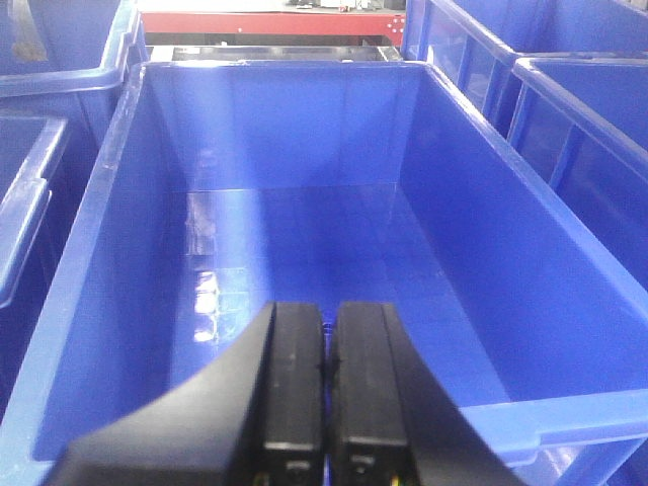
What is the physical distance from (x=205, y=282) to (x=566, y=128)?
0.423m

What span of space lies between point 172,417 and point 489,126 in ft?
1.546

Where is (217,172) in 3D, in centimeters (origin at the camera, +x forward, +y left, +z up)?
(64.8, 12.4, 6.2)

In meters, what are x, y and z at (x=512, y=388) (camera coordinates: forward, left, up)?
(0.429, -0.170, -0.143)

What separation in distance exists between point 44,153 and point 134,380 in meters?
0.198

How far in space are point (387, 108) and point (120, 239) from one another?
376mm

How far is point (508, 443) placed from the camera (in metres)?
0.230

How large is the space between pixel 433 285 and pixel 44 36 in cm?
66.0

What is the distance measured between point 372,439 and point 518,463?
202mm

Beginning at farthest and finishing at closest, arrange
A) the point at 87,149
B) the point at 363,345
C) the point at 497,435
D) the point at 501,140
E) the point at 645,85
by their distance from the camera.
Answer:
the point at 645,85
the point at 87,149
the point at 501,140
the point at 497,435
the point at 363,345

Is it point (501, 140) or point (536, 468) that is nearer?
point (536, 468)

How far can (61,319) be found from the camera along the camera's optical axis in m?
0.269

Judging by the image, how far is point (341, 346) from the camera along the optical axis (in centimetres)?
9.8

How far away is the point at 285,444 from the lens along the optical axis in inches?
3.07

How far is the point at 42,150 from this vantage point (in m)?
0.416

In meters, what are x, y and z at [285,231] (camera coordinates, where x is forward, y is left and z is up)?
(0.604, 0.034, -0.013)

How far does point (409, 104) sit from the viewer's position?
62.8cm

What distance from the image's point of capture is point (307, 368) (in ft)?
0.313

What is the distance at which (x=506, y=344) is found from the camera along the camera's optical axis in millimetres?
435

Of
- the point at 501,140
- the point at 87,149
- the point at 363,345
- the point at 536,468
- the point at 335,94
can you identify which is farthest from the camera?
the point at 335,94

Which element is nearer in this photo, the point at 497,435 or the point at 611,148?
the point at 497,435

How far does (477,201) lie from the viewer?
0.480 metres
